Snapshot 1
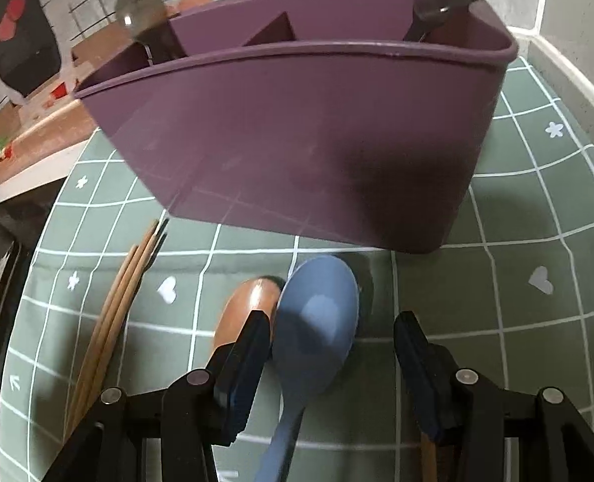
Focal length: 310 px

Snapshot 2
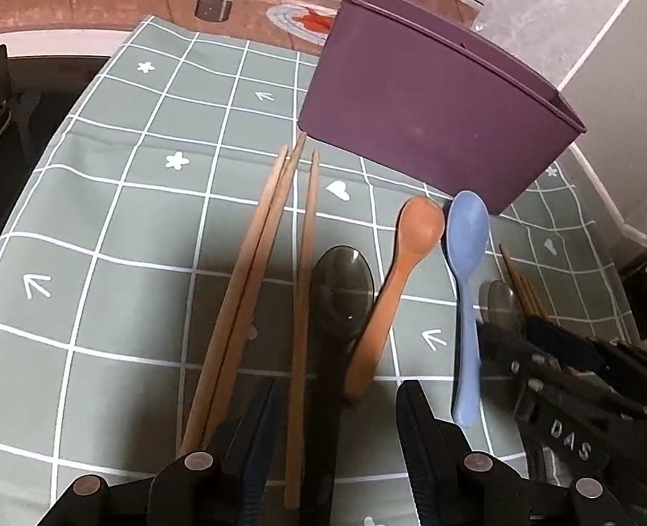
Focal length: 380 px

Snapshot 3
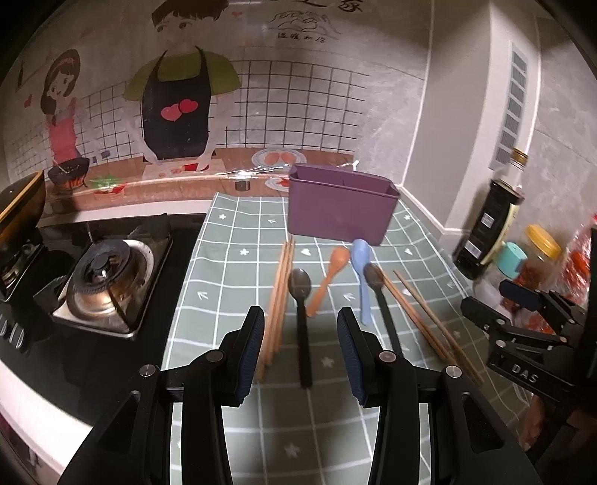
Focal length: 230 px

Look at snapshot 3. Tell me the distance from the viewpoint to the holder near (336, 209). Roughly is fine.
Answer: Around 37 centimeters
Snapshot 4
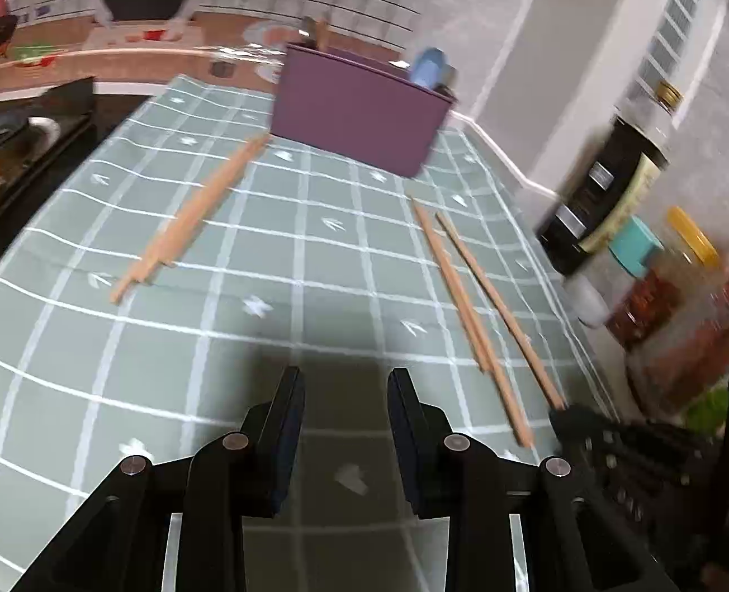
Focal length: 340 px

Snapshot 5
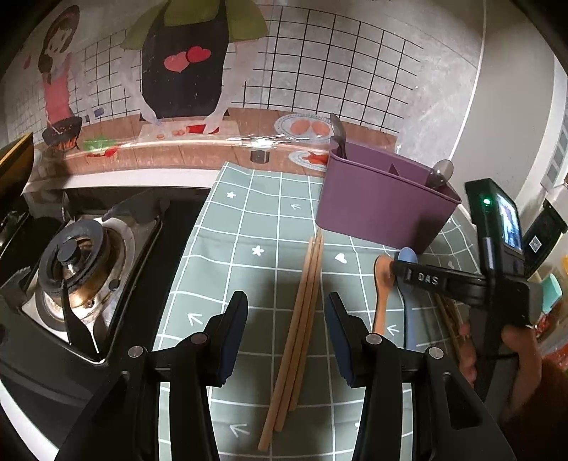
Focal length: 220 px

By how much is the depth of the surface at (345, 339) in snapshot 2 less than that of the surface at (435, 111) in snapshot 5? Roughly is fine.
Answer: 11 centimeters
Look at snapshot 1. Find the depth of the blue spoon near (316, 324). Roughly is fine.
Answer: Around 12 centimeters
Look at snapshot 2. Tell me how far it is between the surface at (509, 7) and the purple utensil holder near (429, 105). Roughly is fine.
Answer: Around 22 centimeters
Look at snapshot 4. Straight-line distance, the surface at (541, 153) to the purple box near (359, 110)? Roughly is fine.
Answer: Around 22 centimeters
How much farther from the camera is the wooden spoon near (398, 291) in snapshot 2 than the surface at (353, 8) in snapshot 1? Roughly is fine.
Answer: 9 centimeters
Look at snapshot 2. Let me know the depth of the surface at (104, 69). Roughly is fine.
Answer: Around 22 centimeters
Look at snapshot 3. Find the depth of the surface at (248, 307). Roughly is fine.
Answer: Around 28 centimeters
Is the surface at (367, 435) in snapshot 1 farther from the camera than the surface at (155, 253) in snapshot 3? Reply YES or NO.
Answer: NO
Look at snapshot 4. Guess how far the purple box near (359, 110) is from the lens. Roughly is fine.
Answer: Around 32 centimeters
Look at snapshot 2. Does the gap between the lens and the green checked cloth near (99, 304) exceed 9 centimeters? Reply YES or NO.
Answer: YES
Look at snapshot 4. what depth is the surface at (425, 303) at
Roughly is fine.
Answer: Around 24 centimeters
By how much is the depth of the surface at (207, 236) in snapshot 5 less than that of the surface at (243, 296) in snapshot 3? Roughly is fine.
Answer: 4 centimeters
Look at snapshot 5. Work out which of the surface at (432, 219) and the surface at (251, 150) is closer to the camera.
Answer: The surface at (432, 219)
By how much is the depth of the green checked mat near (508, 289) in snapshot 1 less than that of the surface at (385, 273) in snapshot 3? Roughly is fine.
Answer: 23 centimeters
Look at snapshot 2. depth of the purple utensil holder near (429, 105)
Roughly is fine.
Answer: Around 23 centimeters
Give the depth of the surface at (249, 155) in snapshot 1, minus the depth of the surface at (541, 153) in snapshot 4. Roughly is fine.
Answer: -23 centimeters
